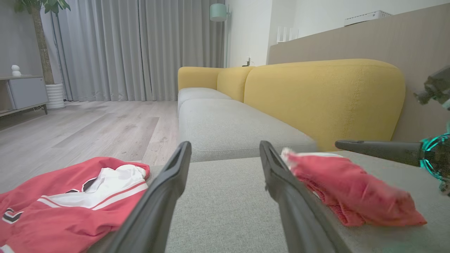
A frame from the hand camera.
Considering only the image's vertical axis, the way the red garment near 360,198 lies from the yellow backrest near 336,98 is down.
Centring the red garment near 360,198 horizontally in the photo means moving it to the left.
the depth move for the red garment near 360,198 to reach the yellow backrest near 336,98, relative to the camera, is farther
